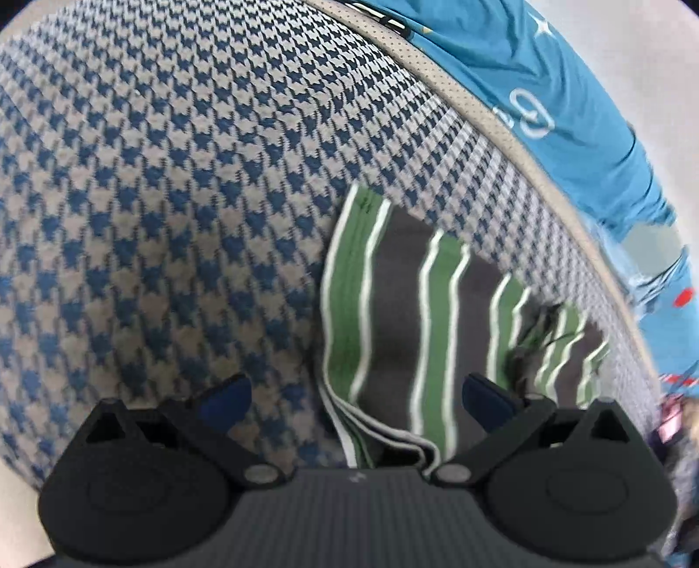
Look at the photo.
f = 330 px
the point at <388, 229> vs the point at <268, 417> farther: point at <388, 229>
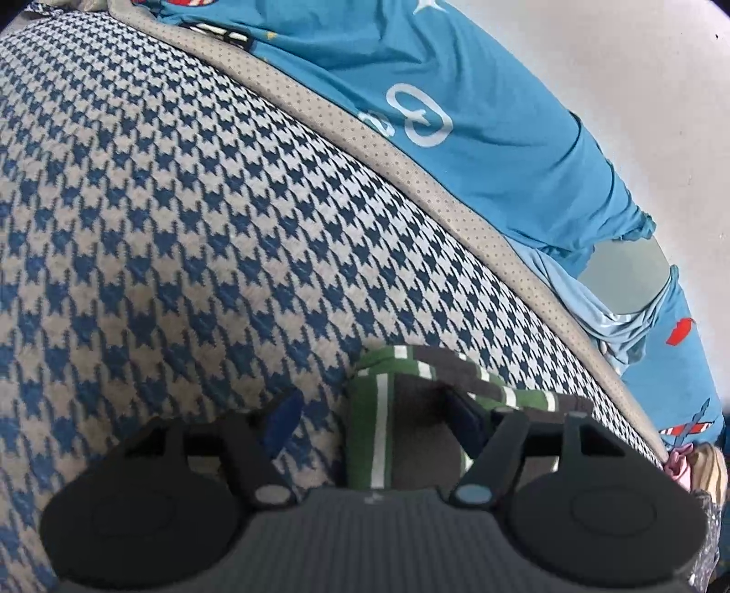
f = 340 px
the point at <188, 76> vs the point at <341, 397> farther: point at <188, 76>
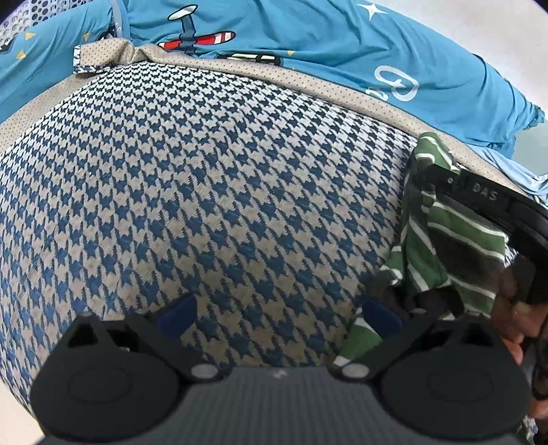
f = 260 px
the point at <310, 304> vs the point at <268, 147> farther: point at <268, 147>
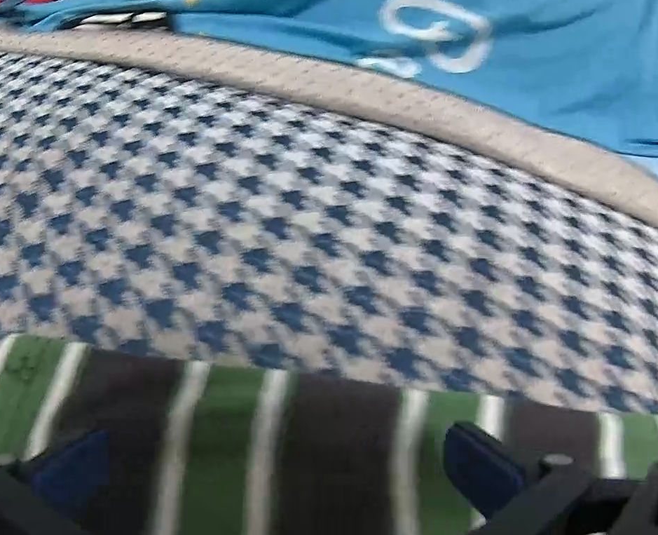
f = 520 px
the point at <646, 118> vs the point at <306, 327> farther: point at <646, 118>
